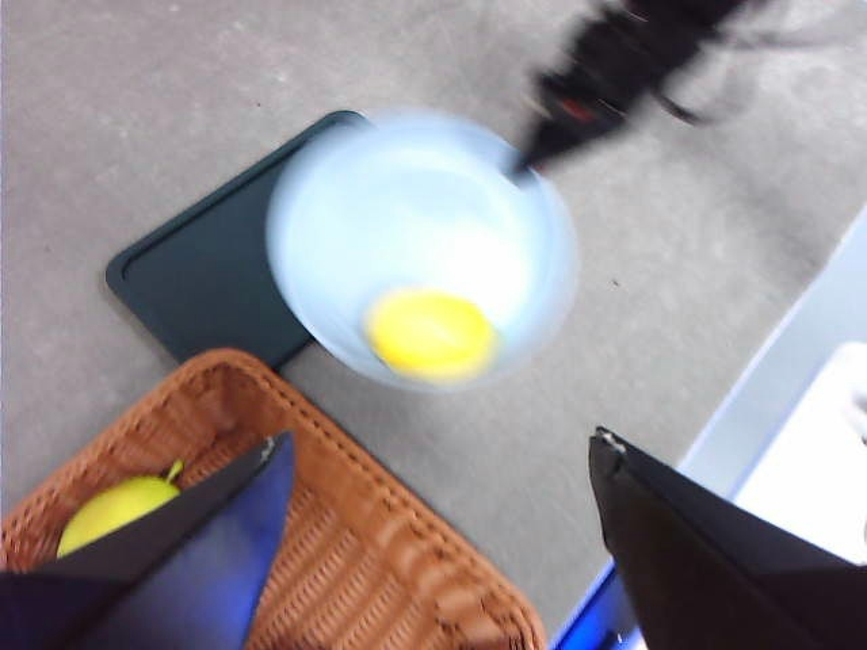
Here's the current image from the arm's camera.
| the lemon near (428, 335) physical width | 5.0cm |
